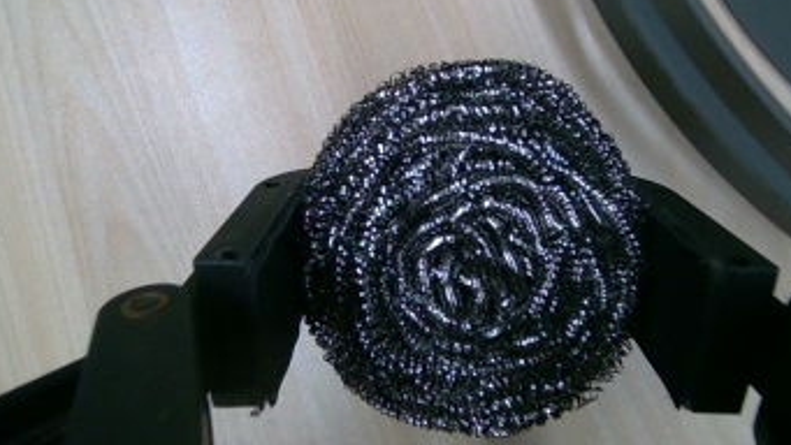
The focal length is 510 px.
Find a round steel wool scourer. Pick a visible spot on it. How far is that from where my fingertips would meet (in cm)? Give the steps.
Where the fingertips would meet: pixel (446, 205), depth ≈ 11.2 cm
Round steel wool scourer: pixel (474, 207), depth ≈ 6.5 cm
Forward = object depth - fingertip depth = 6.5 - 11.2 = -4.7 cm
Right of the fingertips ≈ 0.0 cm
Down from the fingertips ≈ -0.3 cm
Distance = √(forward² + right² + down²) = √((-4.7)² + 0.0² + (-0.3)²) = 4.7 cm
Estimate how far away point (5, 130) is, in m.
0.16
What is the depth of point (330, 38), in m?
0.16
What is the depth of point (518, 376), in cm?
6.7
